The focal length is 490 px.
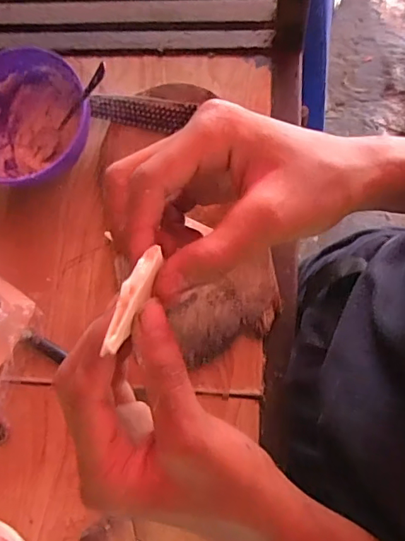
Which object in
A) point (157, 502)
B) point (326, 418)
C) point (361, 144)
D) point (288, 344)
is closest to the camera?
point (157, 502)

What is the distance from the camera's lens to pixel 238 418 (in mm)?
507

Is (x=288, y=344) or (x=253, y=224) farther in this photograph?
(x=288, y=344)

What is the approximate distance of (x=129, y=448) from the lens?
211 mm

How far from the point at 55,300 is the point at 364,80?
1.368 metres

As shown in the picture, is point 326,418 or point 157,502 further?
point 326,418

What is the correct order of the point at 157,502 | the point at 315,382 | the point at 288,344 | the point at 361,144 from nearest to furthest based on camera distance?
the point at 157,502, the point at 361,144, the point at 315,382, the point at 288,344

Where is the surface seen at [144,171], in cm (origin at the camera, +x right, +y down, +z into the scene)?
(-2.5, -4.3, 21.5)

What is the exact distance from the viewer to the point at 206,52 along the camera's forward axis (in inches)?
23.84

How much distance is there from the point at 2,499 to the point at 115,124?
0.430 meters

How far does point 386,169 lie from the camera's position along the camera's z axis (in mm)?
239

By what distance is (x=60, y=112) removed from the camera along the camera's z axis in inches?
23.58

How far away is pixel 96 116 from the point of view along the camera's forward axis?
58.8 centimetres

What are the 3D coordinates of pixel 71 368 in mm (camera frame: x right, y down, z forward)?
(-57, 43, 215)

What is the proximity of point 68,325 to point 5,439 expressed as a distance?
0.458ft

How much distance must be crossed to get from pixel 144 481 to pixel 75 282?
0.401 meters

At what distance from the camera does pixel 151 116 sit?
0.570 meters

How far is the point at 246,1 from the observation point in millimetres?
532

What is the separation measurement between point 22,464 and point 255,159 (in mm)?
469

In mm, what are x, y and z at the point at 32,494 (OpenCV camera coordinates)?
(-182, 240, 531)

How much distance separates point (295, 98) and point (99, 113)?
0.764 ft

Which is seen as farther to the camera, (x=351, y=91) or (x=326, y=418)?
(x=351, y=91)

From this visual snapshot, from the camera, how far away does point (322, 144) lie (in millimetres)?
228
